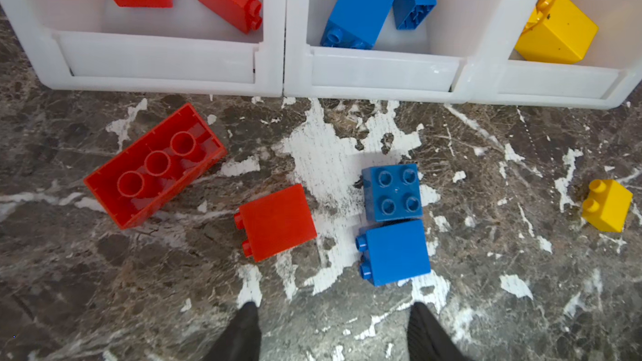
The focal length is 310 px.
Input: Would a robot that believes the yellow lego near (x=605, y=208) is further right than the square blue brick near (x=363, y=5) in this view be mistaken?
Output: No
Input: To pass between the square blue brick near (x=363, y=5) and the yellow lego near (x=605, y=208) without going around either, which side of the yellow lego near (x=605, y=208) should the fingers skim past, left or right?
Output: Left
